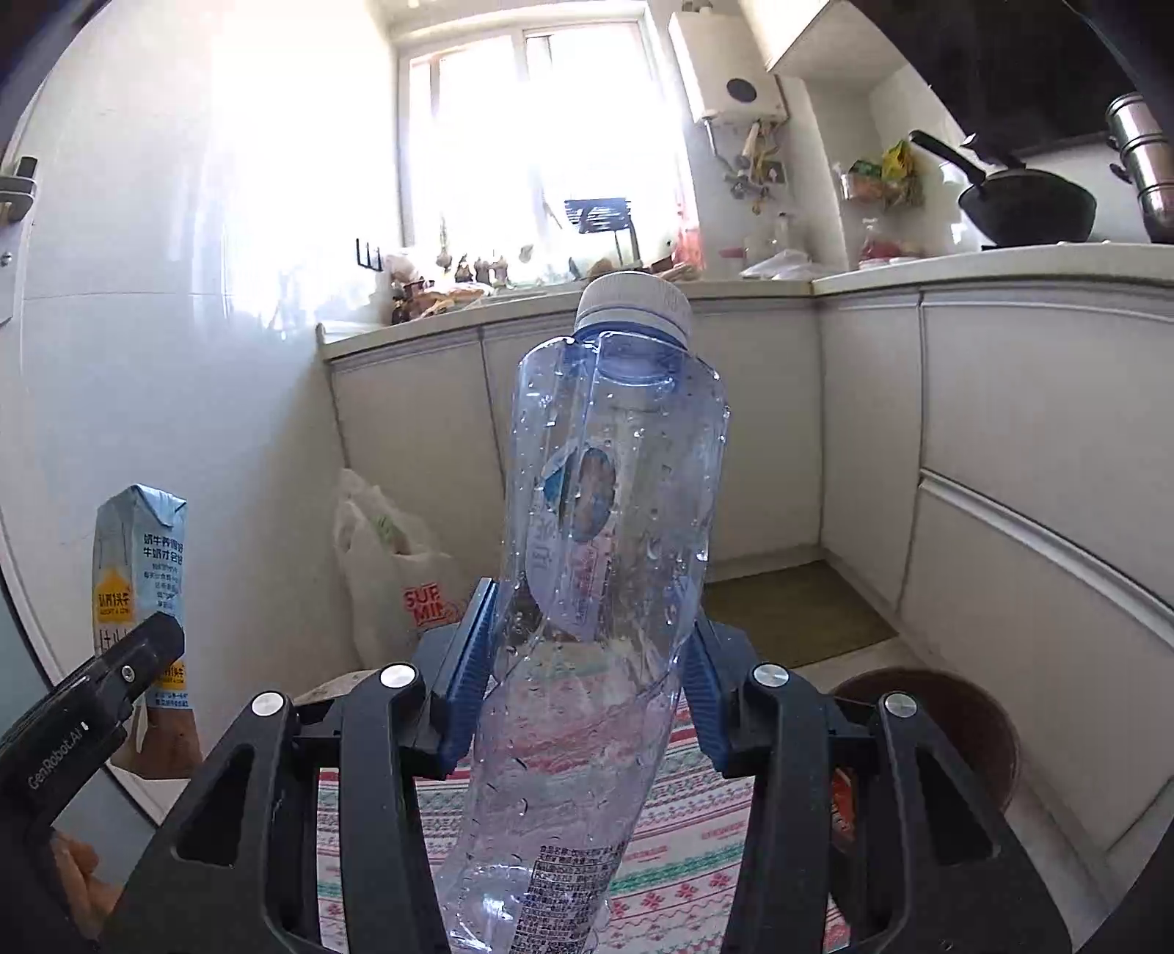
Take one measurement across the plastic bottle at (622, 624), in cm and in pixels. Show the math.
Real span ≈ 4.4 cm
Endpoints: (500, 606), (691, 635)
Apparent span = sqrt((691 - 500)^2 + (635 - 606)^2) = 193 px
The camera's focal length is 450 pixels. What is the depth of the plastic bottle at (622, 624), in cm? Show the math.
Distance = focal length * real span / apparent span = 450 * 4.4 / 193 = 10.3 cm
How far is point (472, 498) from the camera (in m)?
1.04
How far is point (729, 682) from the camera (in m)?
0.08
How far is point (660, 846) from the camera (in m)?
0.29
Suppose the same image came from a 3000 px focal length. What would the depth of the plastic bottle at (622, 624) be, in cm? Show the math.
Distance = focal length * real span / apparent span = 3000 * 4.4 / 193 = 68.4 cm
